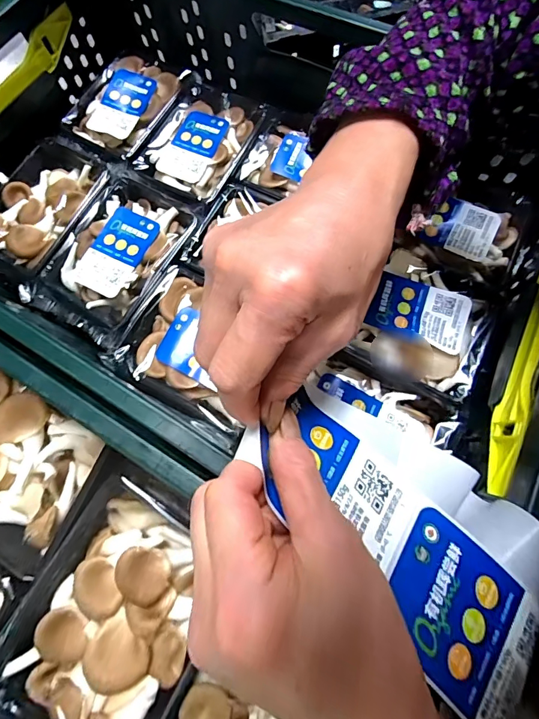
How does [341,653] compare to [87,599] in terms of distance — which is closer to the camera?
[341,653]

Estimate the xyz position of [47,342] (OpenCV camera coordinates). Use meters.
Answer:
(-0.152, -0.018, 0.271)

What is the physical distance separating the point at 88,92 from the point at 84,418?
459mm

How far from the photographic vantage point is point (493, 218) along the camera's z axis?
0.415 meters

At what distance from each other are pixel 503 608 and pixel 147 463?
0.194 metres

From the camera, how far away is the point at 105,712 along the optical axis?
331 millimetres

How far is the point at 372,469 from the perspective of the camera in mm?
237

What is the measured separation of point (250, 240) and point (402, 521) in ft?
0.542

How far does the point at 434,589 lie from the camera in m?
0.229

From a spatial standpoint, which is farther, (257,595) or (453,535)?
(453,535)

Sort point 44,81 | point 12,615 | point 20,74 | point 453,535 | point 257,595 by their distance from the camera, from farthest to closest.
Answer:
point 44,81 > point 20,74 > point 12,615 > point 453,535 > point 257,595

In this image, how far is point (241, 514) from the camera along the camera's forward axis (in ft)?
0.580

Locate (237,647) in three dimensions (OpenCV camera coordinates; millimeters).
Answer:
(-11, 84, 154)

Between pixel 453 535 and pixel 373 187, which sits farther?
pixel 453 535

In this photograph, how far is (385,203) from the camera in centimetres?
17.1

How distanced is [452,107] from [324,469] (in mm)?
198

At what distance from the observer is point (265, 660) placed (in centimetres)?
15.4

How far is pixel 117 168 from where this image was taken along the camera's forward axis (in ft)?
1.459

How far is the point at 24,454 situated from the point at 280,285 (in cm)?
31.1

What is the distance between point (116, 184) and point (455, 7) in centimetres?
37.4

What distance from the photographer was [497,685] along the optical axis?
23.4 cm

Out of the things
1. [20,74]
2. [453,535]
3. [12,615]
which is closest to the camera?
[453,535]

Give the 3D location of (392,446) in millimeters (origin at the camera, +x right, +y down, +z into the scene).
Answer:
(67, 39, 248)
